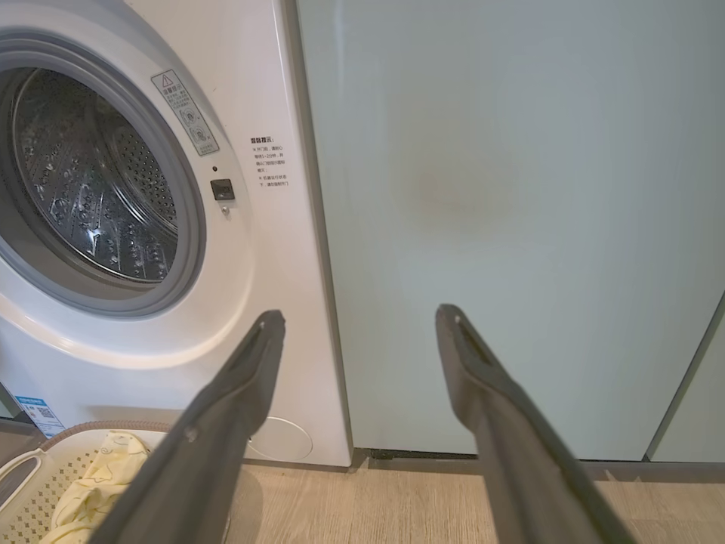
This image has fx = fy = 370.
Which is farther away in this picture, point (171, 443) or point (404, 406)? -> point (404, 406)
Which is farther away in this picture, point (532, 230) or point (146, 375)? -> point (146, 375)
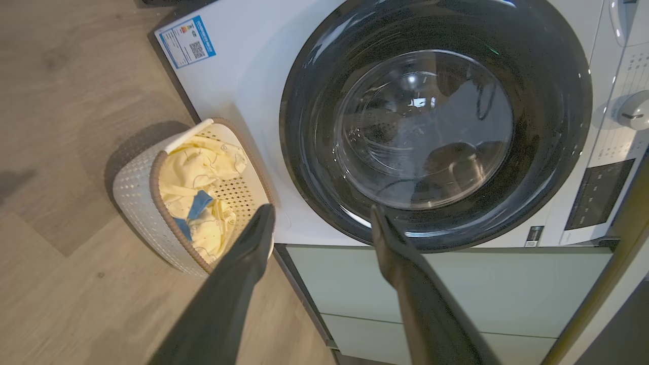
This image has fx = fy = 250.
Which is farther away in this picture, point (539, 63) or point (188, 267)? -> point (188, 267)
Which is farther away in this picture, point (103, 73) or point (62, 320)? -> point (103, 73)
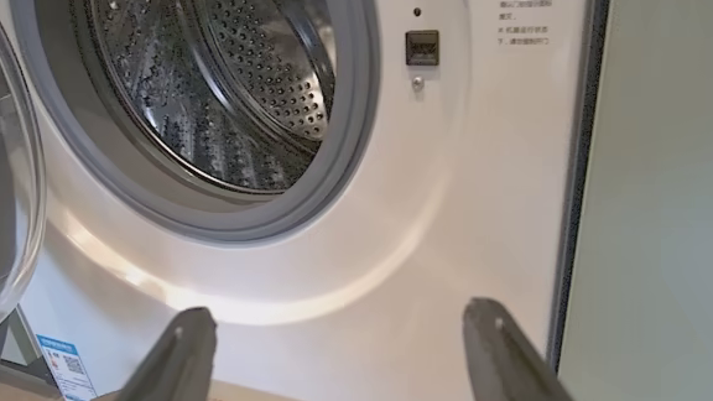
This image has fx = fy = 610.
Which is farther away in this picture, point (52, 339) or point (380, 301)? -> point (52, 339)
Which is farther away in this picture, point (688, 35) or point (114, 338)? -> point (114, 338)
